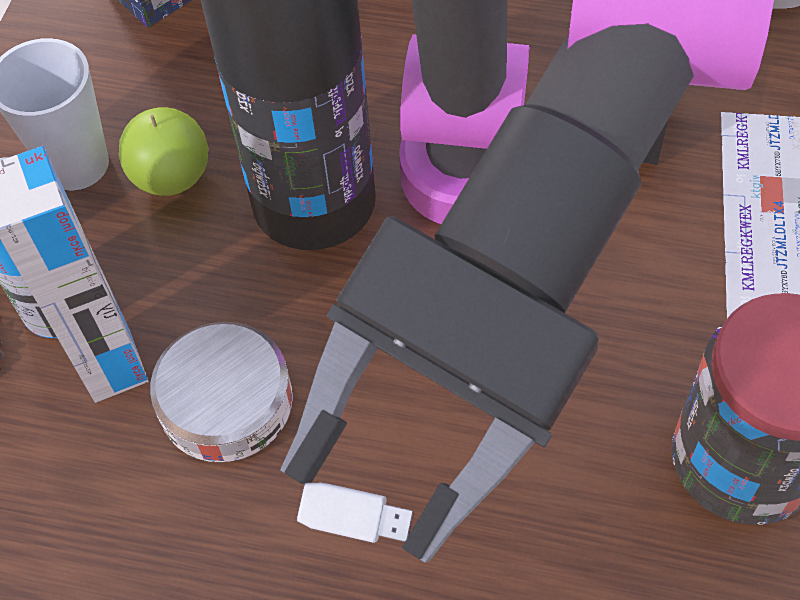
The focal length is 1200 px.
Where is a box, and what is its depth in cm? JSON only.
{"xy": [65, 275], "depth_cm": 65.2}
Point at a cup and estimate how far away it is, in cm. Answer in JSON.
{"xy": [60, 126], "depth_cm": 78.9}
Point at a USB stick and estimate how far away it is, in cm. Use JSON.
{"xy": [352, 513], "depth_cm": 46.6}
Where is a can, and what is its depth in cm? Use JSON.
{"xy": [222, 391], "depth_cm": 73.1}
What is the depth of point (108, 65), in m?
0.92
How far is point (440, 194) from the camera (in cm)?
80.3
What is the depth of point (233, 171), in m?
0.86
